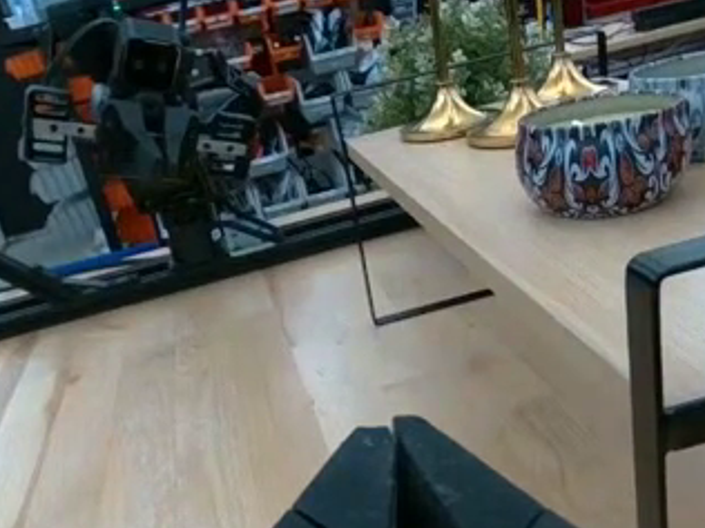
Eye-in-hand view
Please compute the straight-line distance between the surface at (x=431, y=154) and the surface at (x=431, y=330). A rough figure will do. about 17cm
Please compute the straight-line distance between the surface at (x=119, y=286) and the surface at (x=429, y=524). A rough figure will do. about 71cm
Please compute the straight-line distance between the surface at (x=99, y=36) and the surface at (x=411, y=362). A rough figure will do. about 38cm
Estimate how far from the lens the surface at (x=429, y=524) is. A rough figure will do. about 8cm
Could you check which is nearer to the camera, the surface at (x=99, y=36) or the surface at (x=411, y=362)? the surface at (x=411, y=362)
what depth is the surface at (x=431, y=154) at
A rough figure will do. about 42cm
